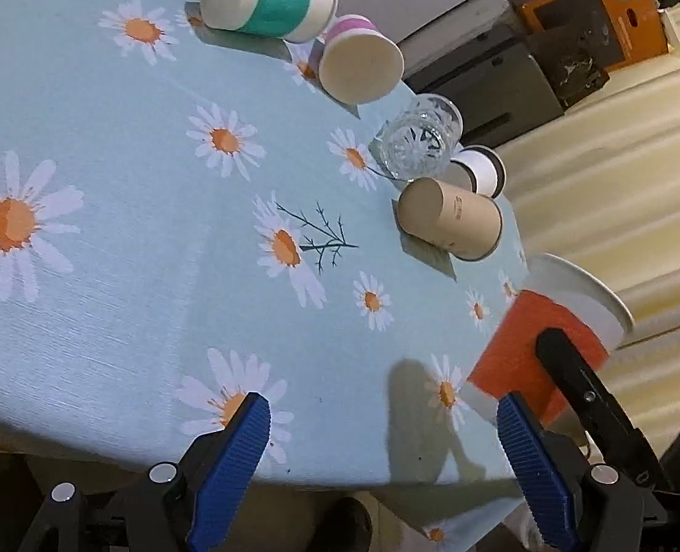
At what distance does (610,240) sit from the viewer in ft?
3.082

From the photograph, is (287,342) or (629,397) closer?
(287,342)

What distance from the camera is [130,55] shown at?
17.6 cm

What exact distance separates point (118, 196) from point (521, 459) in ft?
0.617

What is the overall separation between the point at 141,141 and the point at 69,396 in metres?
0.127

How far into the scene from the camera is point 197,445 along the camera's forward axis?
0.088m

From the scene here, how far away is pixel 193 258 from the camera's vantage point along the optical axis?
0.174 m

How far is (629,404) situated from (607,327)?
3.000 feet

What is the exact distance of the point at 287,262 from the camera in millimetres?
218

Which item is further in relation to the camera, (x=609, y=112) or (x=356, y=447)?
(x=609, y=112)

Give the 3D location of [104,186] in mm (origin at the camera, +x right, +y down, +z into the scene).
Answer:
(-110, -43, 148)

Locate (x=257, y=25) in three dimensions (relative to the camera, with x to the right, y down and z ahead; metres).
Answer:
(-0.068, -0.190, 0.240)

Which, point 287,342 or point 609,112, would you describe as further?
point 609,112

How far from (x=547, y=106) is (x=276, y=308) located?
1.304 m

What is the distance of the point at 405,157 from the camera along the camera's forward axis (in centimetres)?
34.1

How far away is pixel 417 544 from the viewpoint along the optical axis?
0.739 metres

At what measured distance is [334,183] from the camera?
281mm
